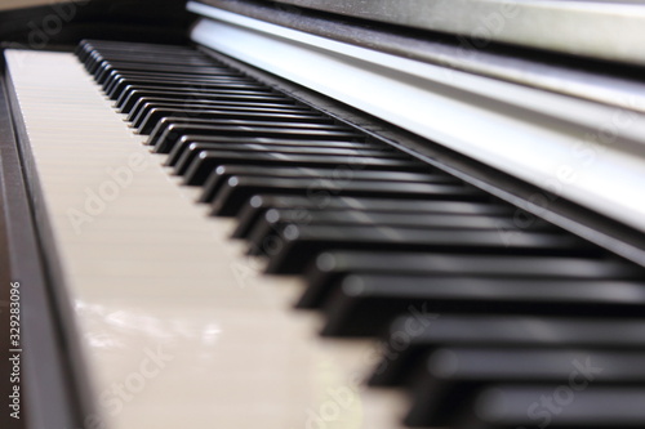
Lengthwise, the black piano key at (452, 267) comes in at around 0.09 metres.
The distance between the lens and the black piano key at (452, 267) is 0.37 metres.
